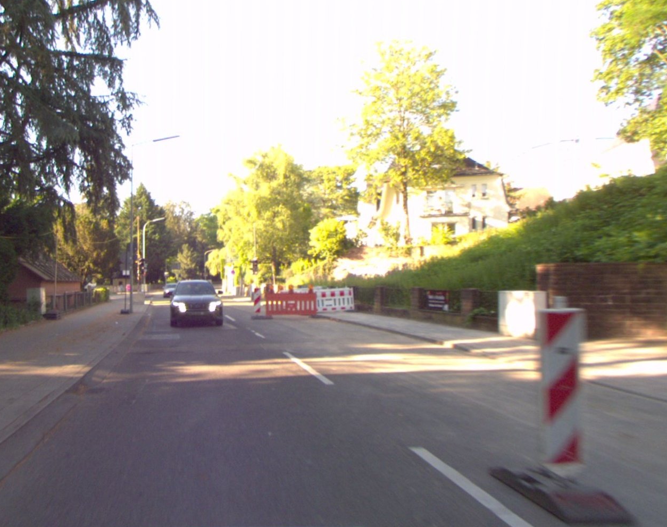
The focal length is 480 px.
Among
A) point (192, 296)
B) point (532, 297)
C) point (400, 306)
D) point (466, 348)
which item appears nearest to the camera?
point (466, 348)

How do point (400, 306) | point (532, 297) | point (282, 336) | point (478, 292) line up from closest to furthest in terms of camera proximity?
point (532, 297) → point (282, 336) → point (478, 292) → point (400, 306)

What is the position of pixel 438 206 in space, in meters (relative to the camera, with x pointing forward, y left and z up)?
(49.57, -8.67, 5.21)

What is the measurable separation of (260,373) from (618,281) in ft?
26.7

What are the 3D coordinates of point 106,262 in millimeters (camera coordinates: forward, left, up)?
(33096, 16824, 152)

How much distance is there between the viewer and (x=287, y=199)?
49.9m

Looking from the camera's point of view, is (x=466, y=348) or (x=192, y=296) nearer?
(x=466, y=348)

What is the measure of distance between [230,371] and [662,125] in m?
44.1

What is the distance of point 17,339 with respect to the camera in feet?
36.3

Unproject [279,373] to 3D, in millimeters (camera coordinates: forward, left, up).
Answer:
(8421, 994, -1911)

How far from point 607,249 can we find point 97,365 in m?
13.3

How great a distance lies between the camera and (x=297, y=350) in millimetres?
11200

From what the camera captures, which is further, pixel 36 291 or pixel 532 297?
pixel 36 291

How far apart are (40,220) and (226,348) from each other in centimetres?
731

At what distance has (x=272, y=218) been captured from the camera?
45375 mm

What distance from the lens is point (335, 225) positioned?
43.5m

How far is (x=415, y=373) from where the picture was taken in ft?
29.0

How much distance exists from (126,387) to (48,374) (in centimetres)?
157

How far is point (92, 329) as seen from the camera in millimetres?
14339

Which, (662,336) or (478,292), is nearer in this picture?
(662,336)

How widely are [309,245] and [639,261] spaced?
3662cm

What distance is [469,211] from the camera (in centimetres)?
4735

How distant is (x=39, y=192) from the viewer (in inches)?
624
